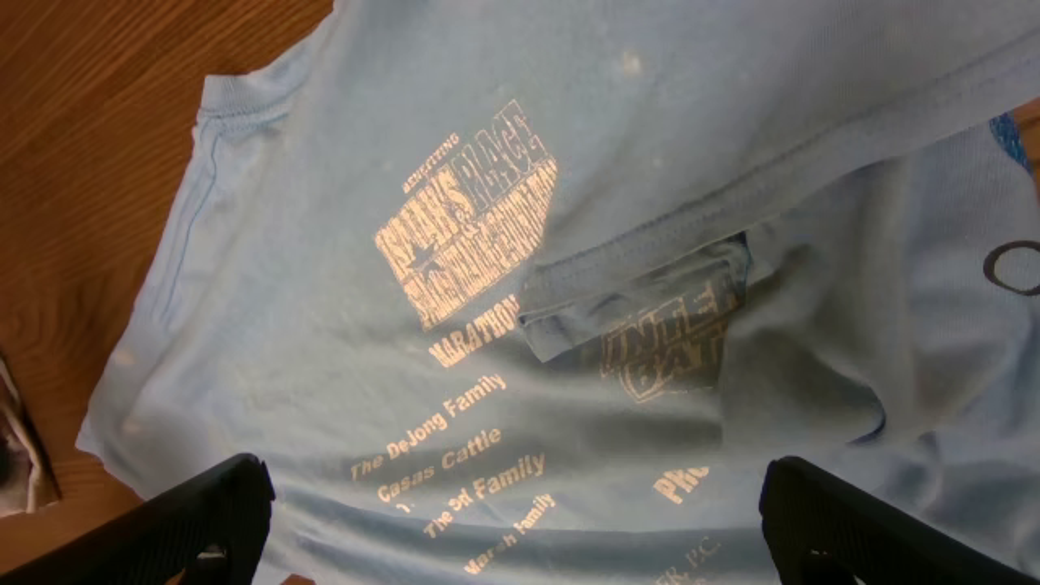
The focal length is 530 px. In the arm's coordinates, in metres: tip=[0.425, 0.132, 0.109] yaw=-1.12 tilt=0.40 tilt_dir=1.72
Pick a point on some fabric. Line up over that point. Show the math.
Fabric: pixel (597, 251)
Going straight down, the gripper lands at: (634, 295)
Error right in the image ≈ -0.015 m
Error up in the image ≈ 0.015 m
Image right, in the arm's axes = (cos(yaw), sin(yaw)) = (cos(-1.12), sin(-1.12)) = (0.436, -0.900)
Image up, in the arm's axes = (-sin(yaw), cos(yaw)) = (0.900, 0.436)
Move = error right × image right + error up × image up = -0.015 × (0.436, -0.900) + 0.015 × (0.900, 0.436) = (0.007, 0.020) m
New position = tip + move = (0.425, 0.132) + (0.007, 0.020) = (0.432, 0.152) m
Length of the move = √(0.007² + 0.020²) = 0.021 m
Already lined up (within 0.02 m)? 0.021 ≥ 0.02, so no
